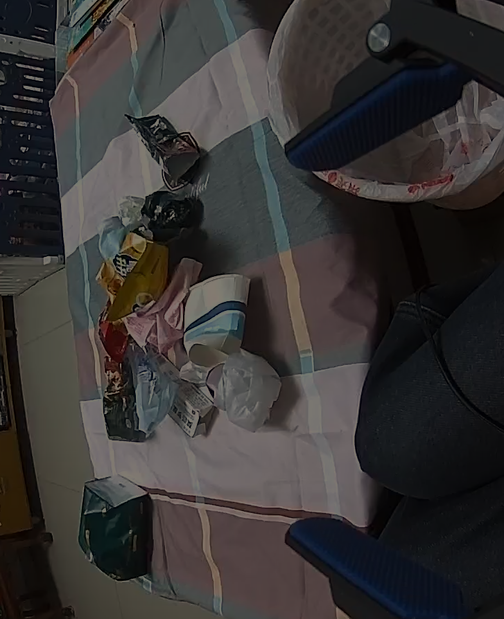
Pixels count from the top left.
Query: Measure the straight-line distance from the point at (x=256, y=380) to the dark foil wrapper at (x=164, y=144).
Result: They're about 0.325 m apart.
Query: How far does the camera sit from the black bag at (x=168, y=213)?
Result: About 0.500 m from the camera.
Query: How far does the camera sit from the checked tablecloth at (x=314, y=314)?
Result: About 0.408 m from the camera.
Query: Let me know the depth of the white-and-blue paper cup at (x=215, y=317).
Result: It's 0.441 m away.
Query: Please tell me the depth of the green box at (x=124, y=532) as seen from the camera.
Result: Around 0.558 m.
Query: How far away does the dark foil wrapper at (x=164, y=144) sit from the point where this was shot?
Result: The camera is 0.517 m from the dark foil wrapper at (x=164, y=144).
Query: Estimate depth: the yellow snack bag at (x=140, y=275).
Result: About 0.447 m.
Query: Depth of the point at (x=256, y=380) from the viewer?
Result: It's 0.406 m away.
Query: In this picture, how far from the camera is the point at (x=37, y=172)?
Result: The depth is 1.688 m.
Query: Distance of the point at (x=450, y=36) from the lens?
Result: Its depth is about 0.059 m.
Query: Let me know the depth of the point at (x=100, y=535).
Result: 0.550 m.
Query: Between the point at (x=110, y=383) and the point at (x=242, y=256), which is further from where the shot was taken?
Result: The point at (x=110, y=383) is further.
